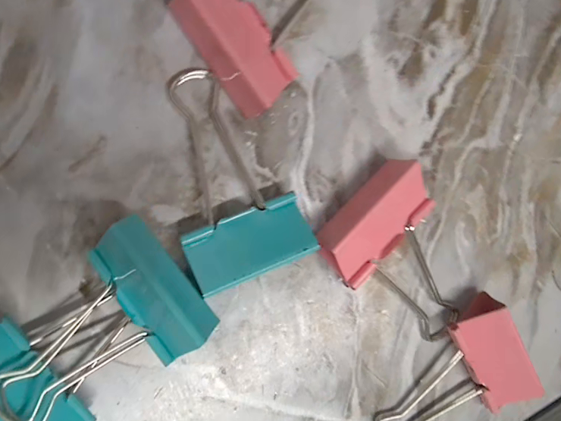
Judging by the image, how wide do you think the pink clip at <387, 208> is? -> About 3 cm, judging by the image.
